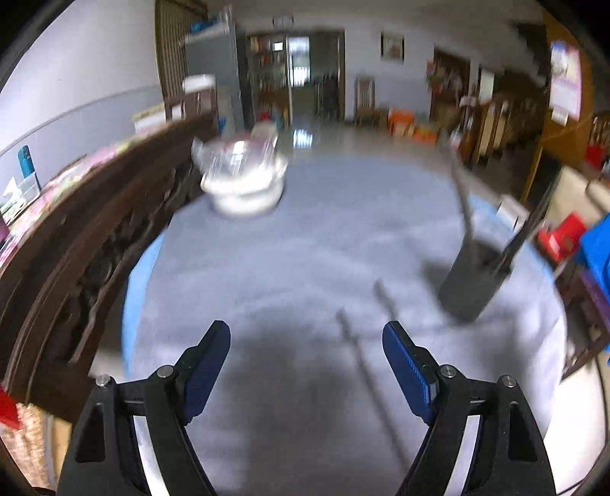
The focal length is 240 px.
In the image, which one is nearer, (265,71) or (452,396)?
(452,396)

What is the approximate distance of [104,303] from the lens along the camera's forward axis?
0.289 m

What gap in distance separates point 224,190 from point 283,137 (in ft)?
10.558

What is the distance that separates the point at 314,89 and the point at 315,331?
4.852 m

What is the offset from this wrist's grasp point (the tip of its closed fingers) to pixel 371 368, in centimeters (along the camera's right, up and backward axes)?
(7.6, -8.6, -10.8)

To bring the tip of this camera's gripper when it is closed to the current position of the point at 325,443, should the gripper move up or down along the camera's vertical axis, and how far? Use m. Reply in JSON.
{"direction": "down", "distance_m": 0.145}

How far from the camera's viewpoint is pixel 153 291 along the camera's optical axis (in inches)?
12.82

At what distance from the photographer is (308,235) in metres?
0.415

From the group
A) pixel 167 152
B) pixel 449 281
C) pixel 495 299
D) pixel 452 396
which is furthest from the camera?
pixel 167 152

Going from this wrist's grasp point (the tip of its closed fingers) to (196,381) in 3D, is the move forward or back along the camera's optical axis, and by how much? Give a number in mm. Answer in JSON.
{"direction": "back", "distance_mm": 61}

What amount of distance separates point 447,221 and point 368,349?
1.167ft

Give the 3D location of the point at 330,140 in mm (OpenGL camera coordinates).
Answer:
(369, 1705, -2958)

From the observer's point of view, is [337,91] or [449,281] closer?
[449,281]

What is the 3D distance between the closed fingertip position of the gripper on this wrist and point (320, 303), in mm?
182

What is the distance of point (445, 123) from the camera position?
10.366ft

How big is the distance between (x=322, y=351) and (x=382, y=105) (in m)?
4.616

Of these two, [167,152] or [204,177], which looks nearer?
[204,177]

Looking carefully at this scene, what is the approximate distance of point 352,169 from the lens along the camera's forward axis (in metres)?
0.636

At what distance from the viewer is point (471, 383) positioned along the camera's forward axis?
0.200 ft

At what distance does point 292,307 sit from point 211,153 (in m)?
0.304

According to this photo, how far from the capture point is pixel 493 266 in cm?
22.7

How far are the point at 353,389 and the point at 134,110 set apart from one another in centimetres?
217.4

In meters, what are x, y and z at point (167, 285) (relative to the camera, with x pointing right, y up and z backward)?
(-0.224, -0.038, -0.336)

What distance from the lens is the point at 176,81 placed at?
164.8cm

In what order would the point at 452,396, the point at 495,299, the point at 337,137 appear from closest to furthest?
the point at 452,396
the point at 495,299
the point at 337,137

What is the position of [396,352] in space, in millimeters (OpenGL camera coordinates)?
(40, -39, -91)

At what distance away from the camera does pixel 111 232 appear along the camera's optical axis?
1.022ft
